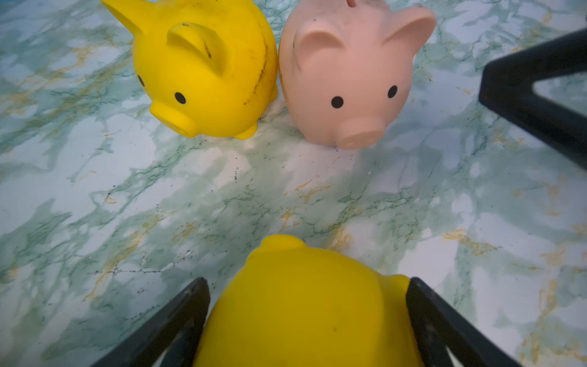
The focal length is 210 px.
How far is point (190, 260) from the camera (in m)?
0.167
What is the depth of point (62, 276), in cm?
16.6
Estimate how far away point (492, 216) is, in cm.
17.3
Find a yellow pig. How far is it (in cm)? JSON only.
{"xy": [204, 50], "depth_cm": 11.8}
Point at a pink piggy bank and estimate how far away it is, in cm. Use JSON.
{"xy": [349, 46], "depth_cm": 11.5}
